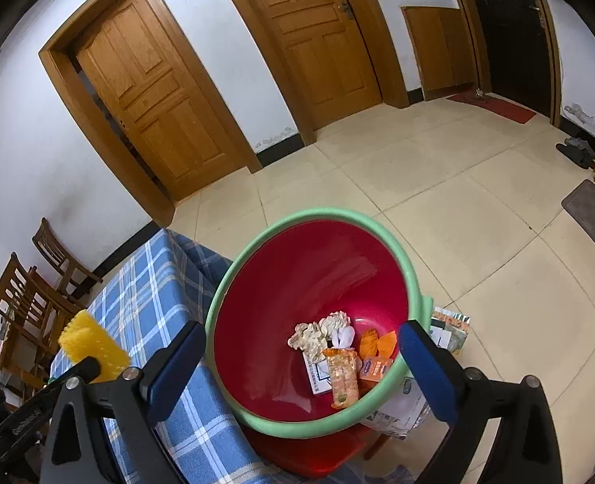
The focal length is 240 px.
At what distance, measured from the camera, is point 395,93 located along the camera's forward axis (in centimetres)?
161.7

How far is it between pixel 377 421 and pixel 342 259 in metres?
0.275

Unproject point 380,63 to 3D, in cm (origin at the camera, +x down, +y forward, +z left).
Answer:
(-147.9, 151.9, -66.7)

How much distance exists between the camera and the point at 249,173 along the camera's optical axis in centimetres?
176.7

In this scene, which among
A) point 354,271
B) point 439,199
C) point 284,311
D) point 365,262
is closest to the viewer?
point 365,262

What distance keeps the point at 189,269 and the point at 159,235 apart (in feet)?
0.310

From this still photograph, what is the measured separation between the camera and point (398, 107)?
169.2cm

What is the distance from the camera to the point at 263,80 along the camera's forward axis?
134.1cm

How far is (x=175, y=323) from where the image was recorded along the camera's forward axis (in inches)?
9.51

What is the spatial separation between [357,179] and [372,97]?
3.862 ft

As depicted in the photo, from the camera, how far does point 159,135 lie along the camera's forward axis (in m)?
1.610

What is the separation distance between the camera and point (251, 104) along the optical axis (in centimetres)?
143.1

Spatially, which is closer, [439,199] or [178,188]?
[439,199]

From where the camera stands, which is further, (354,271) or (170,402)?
(354,271)

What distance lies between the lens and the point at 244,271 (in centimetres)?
31.9

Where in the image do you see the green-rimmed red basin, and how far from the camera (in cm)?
(312, 280), 37.8 cm

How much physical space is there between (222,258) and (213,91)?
1.319 metres

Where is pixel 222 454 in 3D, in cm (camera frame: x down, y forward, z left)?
(16.1, 12.6, 5.9)
